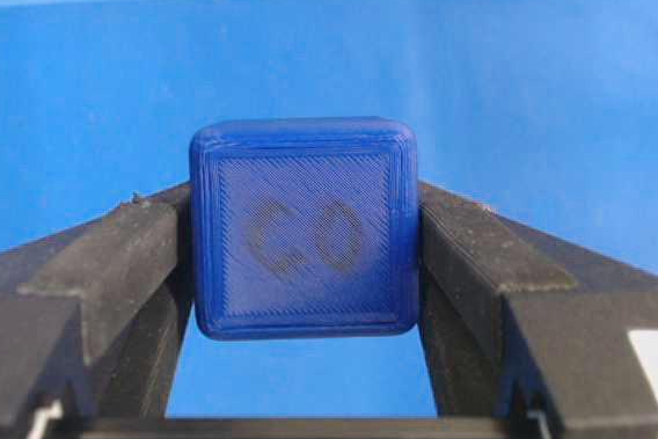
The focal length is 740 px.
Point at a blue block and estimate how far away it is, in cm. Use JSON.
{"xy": [307, 203], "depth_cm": 13.0}
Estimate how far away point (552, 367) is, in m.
0.088
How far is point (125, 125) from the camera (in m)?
0.332
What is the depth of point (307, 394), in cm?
34.4
